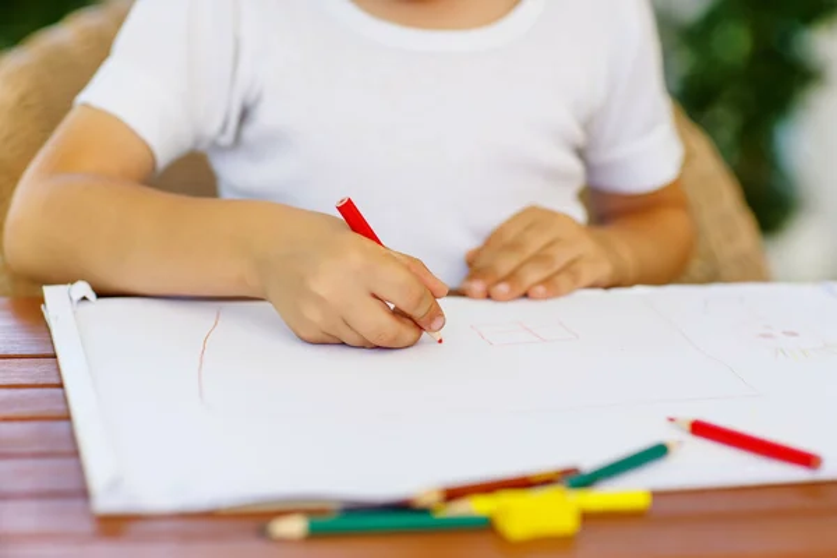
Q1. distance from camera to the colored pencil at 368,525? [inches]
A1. 26.5 in

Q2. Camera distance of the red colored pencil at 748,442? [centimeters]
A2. 75.5 cm

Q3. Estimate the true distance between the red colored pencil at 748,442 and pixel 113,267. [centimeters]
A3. 38.7 cm

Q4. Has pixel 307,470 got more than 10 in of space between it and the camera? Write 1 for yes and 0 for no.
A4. 1

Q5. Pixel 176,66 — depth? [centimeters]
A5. 109.9 cm

